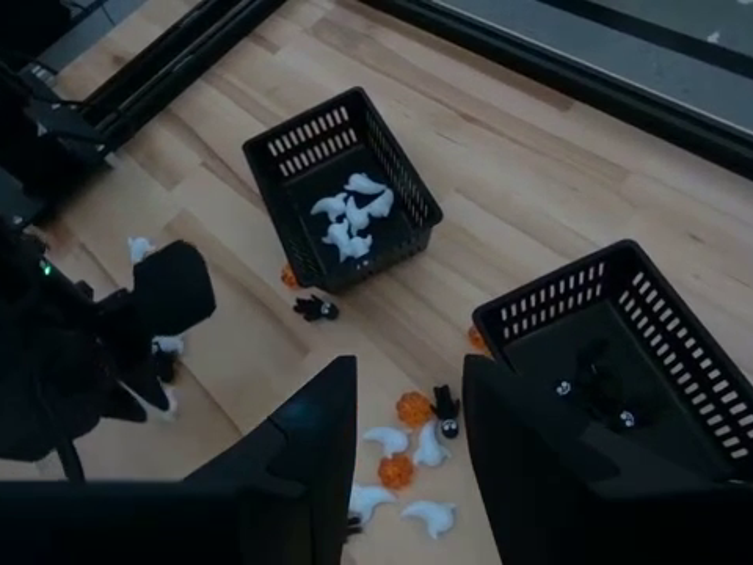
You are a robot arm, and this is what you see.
Can you confirm whether the gripper is to the right of the far-centre basket @ (336, 142)? Return a boolean. Answer: true
From the camera's view, does the gripper sit left or right of the white ghost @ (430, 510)? Answer: left
Is 76 cm forward too far, in the sense that the gripper's fingertips would go past the far-centre basket @ (336, 142)? Return a boolean. Answer: true
With respect to the picture, does the far-centre basket @ (336, 142) head down or up to reach the white ghost? Answer: down
